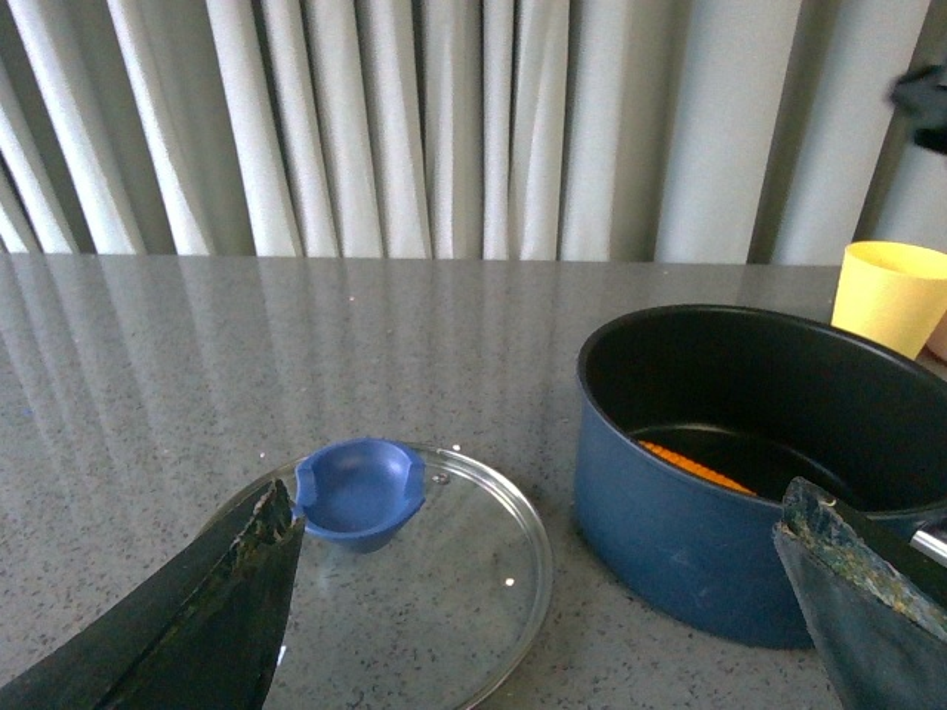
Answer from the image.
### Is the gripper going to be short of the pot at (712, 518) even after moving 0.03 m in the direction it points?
Yes.

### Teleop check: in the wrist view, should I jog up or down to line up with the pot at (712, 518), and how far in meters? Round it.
Down by 0.08 m.

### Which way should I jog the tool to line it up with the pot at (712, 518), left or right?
Right.

